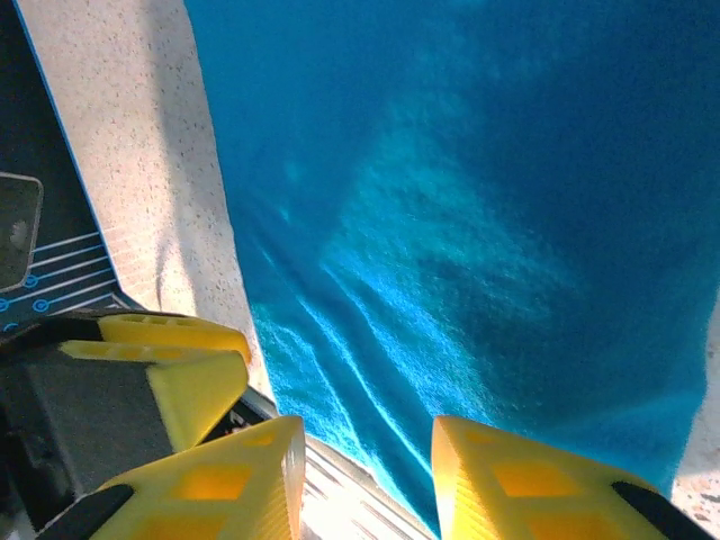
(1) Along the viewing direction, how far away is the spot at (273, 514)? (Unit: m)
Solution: About 0.066 m.
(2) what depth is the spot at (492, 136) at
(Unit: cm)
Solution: Depth: 12.3 cm.
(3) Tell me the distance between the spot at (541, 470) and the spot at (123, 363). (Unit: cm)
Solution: Approximately 12.7 cm.
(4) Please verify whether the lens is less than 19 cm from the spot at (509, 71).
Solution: yes
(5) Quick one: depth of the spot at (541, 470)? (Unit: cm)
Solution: Around 7.0 cm.
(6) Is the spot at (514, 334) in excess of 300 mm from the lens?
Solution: no
